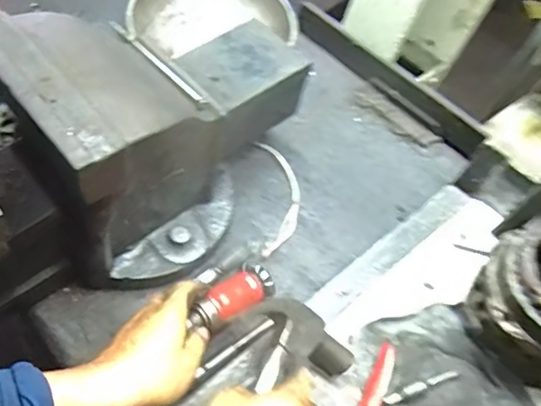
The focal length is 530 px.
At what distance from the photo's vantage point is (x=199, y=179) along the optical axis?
60.5cm

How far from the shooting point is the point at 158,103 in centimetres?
44.4

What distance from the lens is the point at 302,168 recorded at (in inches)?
29.73

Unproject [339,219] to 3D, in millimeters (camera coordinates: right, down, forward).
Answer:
(82, 21, 726)

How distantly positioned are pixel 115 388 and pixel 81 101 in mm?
234

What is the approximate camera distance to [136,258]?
59.3 centimetres

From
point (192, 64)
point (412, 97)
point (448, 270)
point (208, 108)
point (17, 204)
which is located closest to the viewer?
point (17, 204)

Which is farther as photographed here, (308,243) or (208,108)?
(308,243)

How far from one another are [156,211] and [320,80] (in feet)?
1.24

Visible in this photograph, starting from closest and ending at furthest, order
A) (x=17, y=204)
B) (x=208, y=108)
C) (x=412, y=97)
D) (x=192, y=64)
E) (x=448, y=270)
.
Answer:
(x=17, y=204)
(x=208, y=108)
(x=192, y=64)
(x=448, y=270)
(x=412, y=97)

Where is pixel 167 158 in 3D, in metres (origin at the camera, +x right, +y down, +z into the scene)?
(-0.097, -0.042, 0.493)

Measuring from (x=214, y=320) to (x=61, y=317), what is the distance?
0.17 meters

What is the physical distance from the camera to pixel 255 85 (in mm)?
609

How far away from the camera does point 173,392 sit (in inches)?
17.61

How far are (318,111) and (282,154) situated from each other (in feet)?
0.36

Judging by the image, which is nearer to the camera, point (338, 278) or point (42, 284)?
point (42, 284)

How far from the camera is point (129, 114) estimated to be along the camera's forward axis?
410 mm

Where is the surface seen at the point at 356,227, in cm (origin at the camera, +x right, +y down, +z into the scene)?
(10.2, 3.0, 72.3)

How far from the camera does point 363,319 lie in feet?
2.02

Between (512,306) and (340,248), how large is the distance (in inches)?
7.90

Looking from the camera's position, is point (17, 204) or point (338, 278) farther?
point (338, 278)

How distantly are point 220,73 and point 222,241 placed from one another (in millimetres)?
200

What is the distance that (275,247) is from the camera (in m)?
0.67
